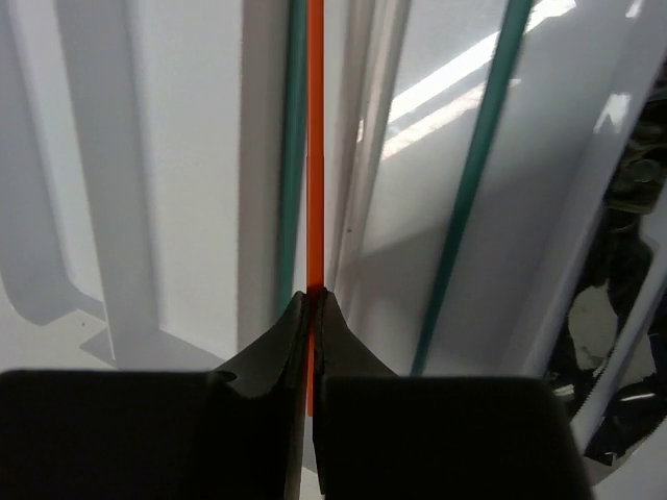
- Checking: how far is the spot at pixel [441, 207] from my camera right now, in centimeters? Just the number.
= 14
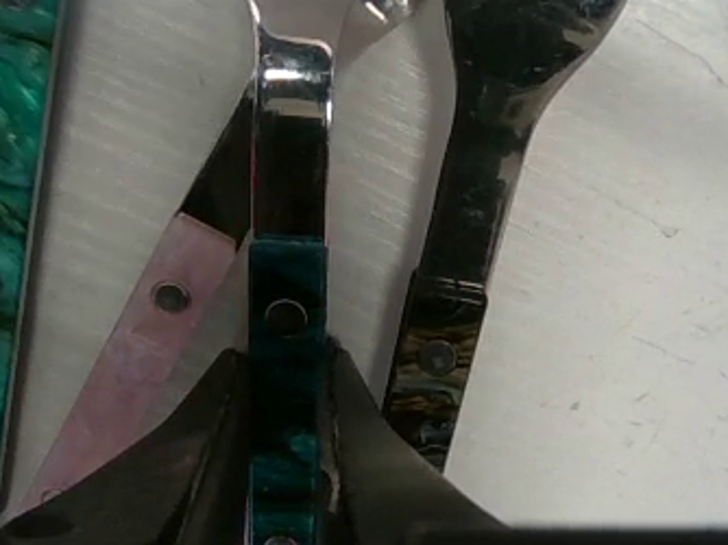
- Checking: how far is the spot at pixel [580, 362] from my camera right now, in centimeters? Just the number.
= 15
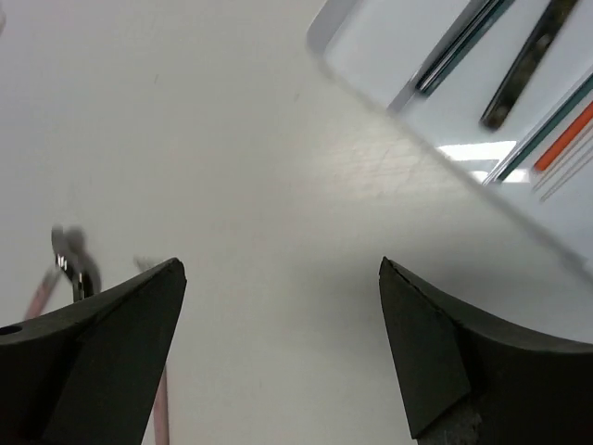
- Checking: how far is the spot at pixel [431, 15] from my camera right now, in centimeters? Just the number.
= 25
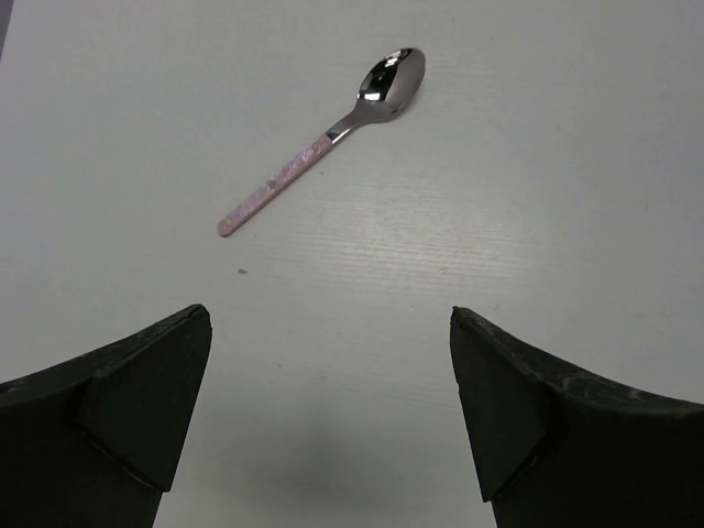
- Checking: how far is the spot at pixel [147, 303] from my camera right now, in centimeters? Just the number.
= 35
